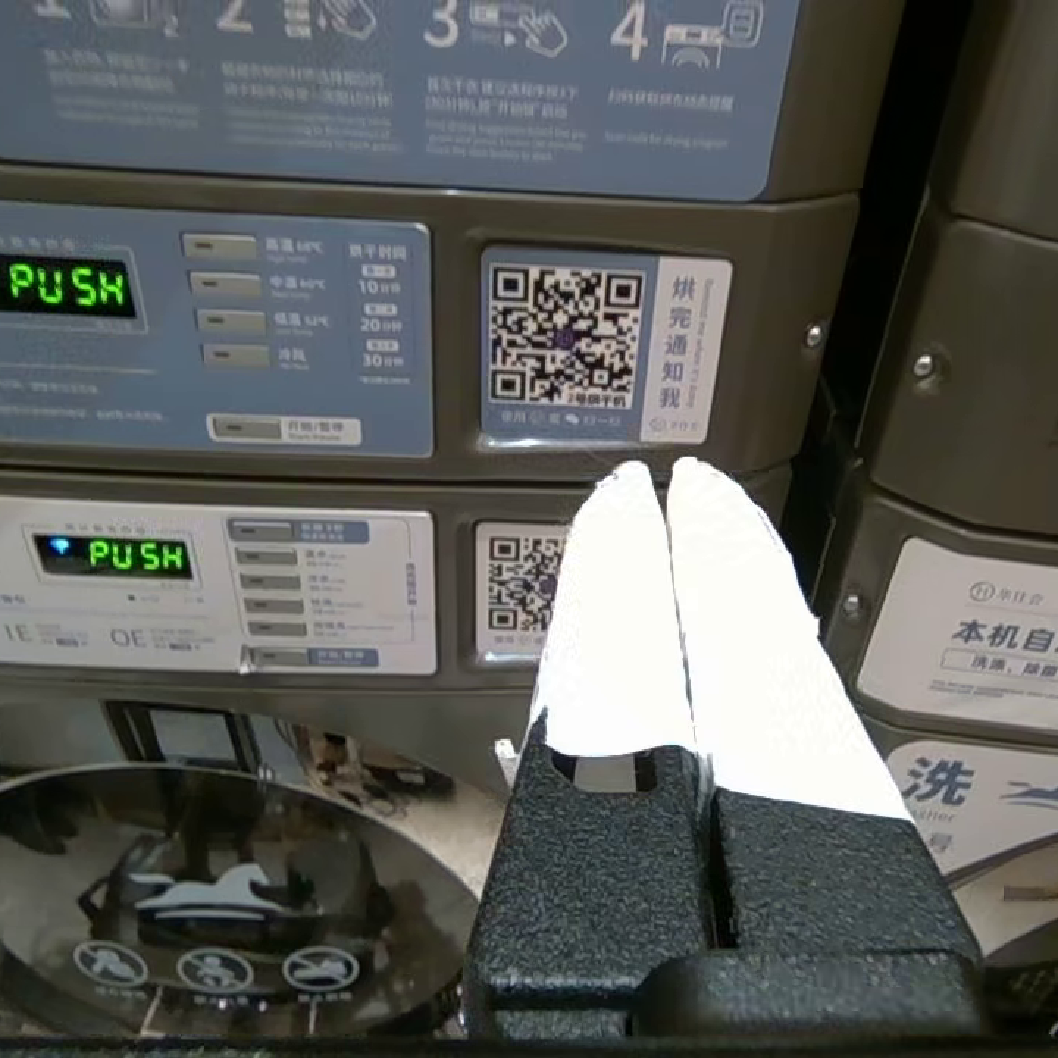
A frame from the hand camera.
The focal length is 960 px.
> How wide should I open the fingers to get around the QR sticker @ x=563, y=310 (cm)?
Just about 6.2 centimeters.
